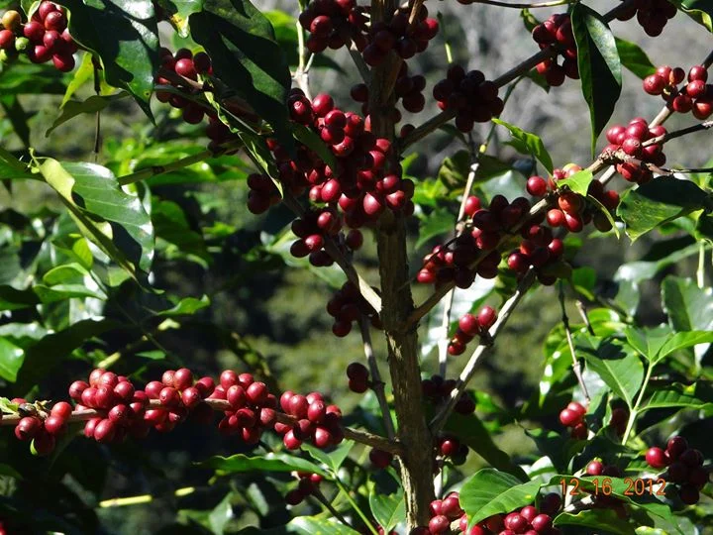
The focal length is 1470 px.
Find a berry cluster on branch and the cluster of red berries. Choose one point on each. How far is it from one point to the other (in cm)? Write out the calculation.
Berry cluster on branch: at (563, 44), depth ≈ 113.8 cm
Cluster of red berries: at (178, 406), depth ≈ 108.7 cm
Offset in the image plane ≈ 40.3 cm
Depth offset = 113.8 - 108.7 = 5.1 cm
Distance = √(offset in the image plane² + depth offset²) = √(40.3² + 5.1²) = 40.6 cm
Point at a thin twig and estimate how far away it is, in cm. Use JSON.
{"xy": [481, 351], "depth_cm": 122.0}
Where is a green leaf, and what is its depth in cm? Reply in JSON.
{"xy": [597, 66], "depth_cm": 106.6}
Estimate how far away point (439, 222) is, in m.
1.61
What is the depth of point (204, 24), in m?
1.03
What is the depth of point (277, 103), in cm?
103.5
